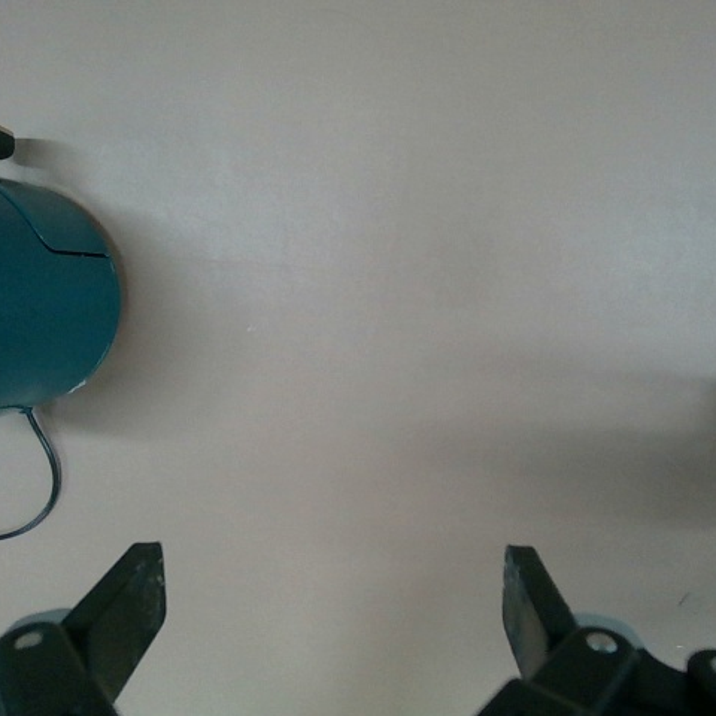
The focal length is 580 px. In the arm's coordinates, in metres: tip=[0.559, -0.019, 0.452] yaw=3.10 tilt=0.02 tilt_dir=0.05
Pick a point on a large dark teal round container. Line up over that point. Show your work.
Large dark teal round container: at (5, 291)
Going straight down, the gripper lands at: (368, 384)
Gap right in the picture ≈ -0.262 m
Gap up in the picture ≈ 0.096 m
Picture right, in the arm's axes = (cos(yaw), sin(yaw)) = (cos(3.10), sin(3.10)) = (-0.999, 0.042)
Picture up, in the arm's axes = (-sin(yaw), cos(yaw)) = (-0.042, -0.999)
Move = gap right × picture right + gap up × picture up = -0.262 × (-0.999, 0.042) + 0.096 × (-0.042, -0.999) = (0.258, -0.107) m
Goal = tip + move = (0.559, -0.019) + (0.258, -0.107) = (0.817, -0.126) m
Distance to move = √(0.258² + (-0.107)²) = 0.279 m
Lined up before the move (within 0.02 m)? 0.279 ≥ 0.02, so no
